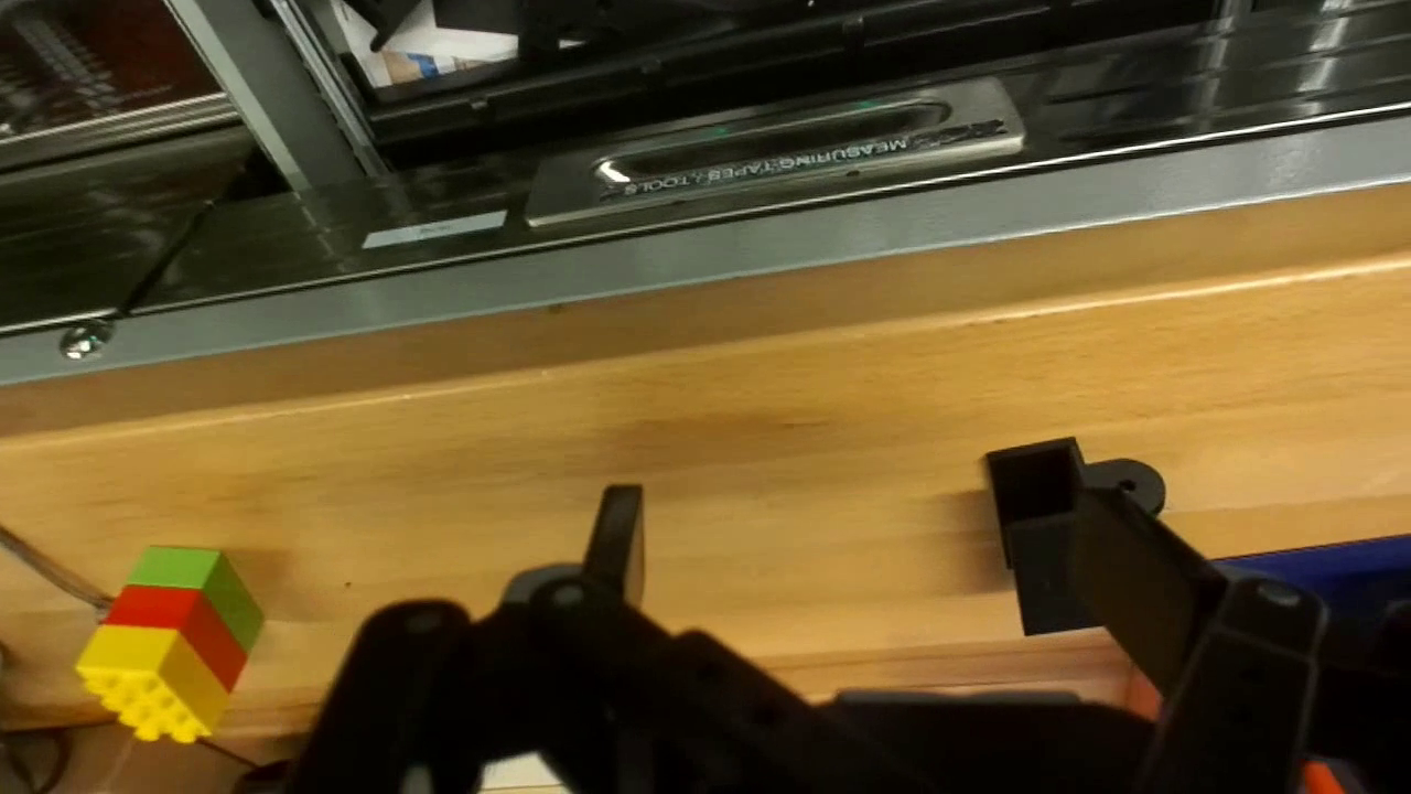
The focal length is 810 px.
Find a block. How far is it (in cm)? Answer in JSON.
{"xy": [139, 665], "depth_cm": 32.5}
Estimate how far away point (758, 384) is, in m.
0.277
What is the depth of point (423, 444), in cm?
30.5
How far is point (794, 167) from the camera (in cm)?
32.6
